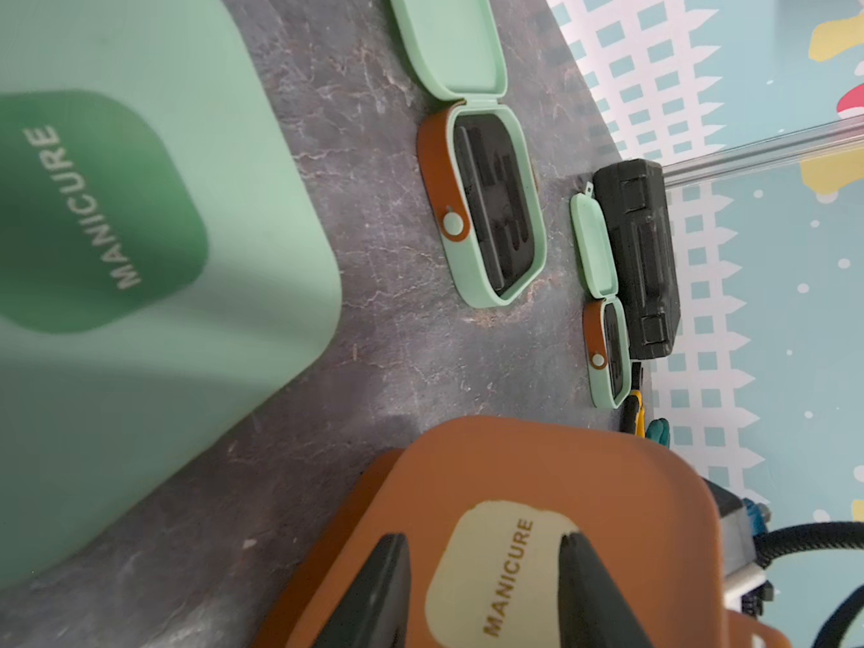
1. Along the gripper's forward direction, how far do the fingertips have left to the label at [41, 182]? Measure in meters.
Still 0.019 meters.
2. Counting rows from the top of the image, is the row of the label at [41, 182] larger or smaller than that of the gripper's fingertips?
The row number is smaller for the label at [41, 182].
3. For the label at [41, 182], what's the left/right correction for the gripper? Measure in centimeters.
Maybe 8.1 centimeters to the left.
